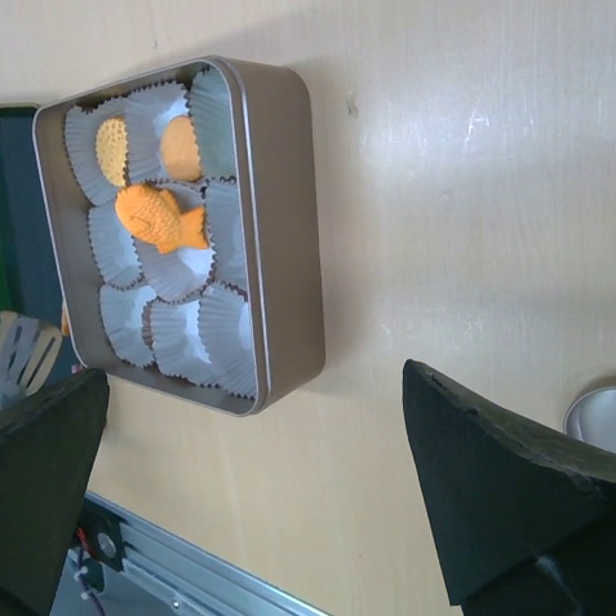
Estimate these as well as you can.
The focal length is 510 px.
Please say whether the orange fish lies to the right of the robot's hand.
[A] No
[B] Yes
[A] No

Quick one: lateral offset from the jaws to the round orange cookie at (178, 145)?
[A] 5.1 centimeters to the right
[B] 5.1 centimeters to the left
[B] 5.1 centimeters to the left

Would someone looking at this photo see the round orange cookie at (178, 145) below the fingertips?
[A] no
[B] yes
[A] no

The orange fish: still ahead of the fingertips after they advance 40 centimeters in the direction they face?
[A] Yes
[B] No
[B] No

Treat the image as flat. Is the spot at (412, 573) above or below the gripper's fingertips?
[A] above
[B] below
[B] below

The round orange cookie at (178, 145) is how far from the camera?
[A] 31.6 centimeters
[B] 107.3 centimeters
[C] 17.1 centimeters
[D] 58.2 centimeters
[A] 31.6 centimeters

